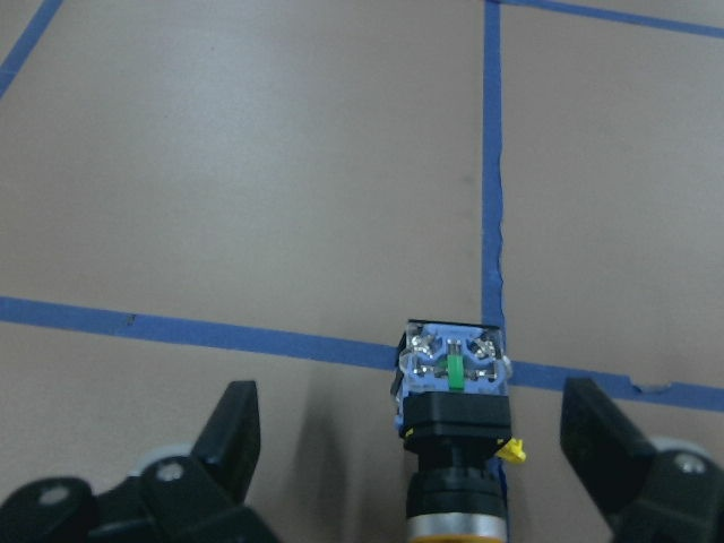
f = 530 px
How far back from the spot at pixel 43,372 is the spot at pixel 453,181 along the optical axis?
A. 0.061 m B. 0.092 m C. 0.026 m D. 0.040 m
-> A.
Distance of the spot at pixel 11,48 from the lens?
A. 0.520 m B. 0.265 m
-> B.
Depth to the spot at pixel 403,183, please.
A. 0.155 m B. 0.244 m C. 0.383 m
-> B.
